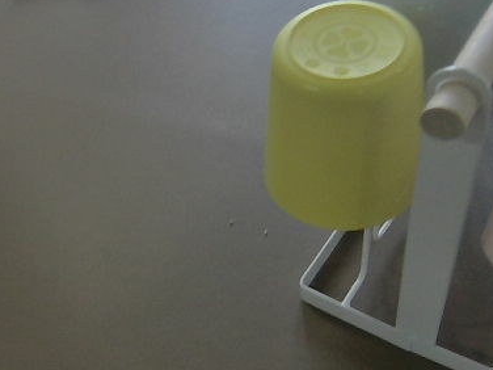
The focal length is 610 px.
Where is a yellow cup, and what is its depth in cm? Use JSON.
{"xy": [344, 113], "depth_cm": 22.0}
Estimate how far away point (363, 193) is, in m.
0.240
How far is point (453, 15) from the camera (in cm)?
25.9
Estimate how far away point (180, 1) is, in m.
0.575
